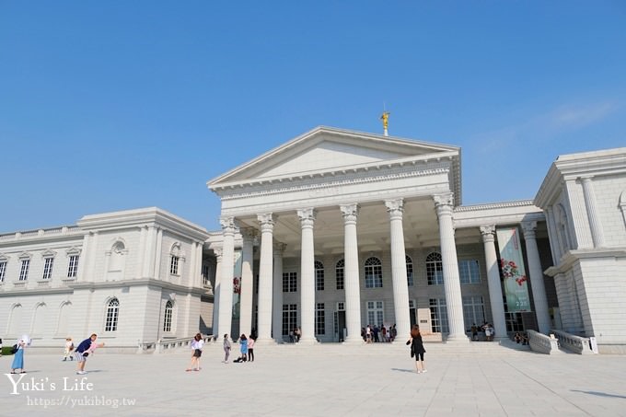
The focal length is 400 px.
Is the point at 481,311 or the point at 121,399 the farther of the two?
the point at 481,311

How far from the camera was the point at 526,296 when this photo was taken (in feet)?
91.1

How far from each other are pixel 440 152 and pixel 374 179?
448 cm

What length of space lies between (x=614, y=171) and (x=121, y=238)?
3547 cm

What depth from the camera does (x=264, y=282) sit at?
2720 centimetres

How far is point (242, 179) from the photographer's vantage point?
97.7ft

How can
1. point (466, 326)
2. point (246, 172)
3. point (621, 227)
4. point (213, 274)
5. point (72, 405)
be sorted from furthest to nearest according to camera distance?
point (213, 274), point (466, 326), point (246, 172), point (621, 227), point (72, 405)

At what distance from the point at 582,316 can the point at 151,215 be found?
3101 cm

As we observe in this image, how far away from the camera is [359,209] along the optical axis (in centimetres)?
2742

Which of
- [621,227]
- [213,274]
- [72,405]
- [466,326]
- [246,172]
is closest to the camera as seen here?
[72,405]

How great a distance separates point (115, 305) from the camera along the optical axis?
3334cm

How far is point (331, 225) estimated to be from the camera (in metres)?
34.2

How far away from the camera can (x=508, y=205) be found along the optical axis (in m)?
31.9

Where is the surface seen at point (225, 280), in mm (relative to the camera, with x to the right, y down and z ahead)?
(-6236, 5094, 28531)

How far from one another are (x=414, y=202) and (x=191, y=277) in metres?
21.8

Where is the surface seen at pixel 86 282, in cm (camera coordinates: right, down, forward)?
(-1916, 624, 3409)

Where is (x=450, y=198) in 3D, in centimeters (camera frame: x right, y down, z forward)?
(851, -63, 2486)

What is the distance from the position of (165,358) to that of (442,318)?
2350 centimetres

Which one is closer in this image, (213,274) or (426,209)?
(426,209)

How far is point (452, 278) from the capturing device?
23.6 meters

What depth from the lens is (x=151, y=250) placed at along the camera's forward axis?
33.2m

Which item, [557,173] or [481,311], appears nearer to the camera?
[557,173]

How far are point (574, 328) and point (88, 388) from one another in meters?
25.8
